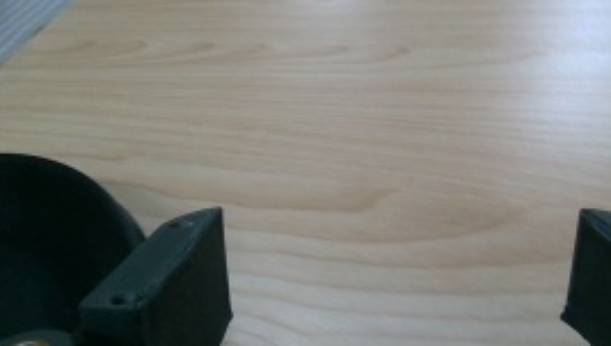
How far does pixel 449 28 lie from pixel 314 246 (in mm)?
149

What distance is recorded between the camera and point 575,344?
0.456 feet

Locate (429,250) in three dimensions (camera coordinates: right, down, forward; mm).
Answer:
(45, 28, 175)

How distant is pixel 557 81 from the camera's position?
21.7cm

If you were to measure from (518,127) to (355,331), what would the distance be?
11.2cm

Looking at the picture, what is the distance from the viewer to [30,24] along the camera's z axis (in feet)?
1.277

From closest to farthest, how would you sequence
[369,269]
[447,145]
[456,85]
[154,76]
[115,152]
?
1. [369,269]
2. [447,145]
3. [456,85]
4. [115,152]
5. [154,76]

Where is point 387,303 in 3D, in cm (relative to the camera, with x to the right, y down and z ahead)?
(2.8, 4.4, 16.5)

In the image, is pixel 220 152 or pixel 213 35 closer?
pixel 220 152

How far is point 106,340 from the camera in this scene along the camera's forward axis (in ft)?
0.224

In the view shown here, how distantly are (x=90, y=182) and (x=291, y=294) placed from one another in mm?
85

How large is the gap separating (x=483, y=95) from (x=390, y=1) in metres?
0.104

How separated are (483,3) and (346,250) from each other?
17.3 cm

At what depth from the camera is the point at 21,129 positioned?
294mm

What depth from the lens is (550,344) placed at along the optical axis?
14.1cm

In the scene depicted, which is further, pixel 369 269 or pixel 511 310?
pixel 369 269

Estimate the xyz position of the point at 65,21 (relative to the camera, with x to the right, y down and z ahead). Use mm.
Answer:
(-168, -106, 379)

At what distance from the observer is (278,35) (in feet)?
0.986

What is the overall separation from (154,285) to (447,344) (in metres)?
0.109

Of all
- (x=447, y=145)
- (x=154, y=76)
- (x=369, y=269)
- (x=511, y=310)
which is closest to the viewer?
(x=511, y=310)

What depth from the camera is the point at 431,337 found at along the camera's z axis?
6.01 inches

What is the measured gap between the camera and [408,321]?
0.158m
